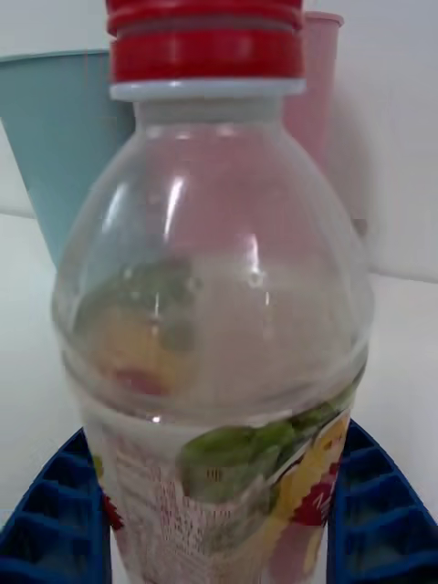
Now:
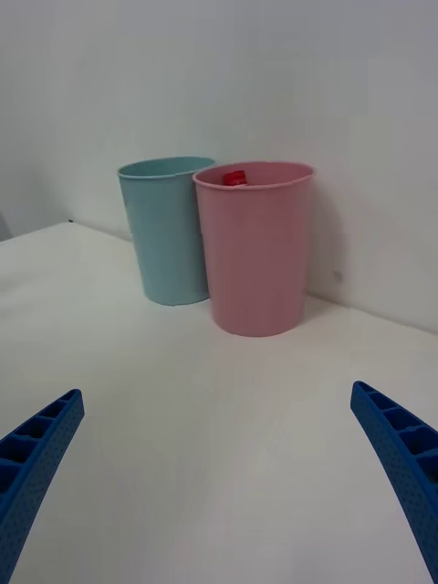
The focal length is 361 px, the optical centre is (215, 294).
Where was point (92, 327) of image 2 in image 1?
out of view
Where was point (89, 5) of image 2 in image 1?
out of view
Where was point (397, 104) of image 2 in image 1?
out of view
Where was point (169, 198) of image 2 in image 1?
[77, 100]
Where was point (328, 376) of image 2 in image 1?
[396, 383]
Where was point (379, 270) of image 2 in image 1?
[425, 207]
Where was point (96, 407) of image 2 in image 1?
out of view
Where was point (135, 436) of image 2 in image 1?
out of view
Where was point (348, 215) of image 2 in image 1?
[374, 123]
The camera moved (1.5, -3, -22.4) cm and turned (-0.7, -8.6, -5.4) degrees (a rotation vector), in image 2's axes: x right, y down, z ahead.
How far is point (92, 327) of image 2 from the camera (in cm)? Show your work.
Same point in image 1: out of view, so can't triangulate
Depth by eye ≈ 59.1 cm
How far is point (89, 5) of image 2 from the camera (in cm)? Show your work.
Same point in image 1: out of view, so can't triangulate
Depth by eye ≈ 67.8 cm
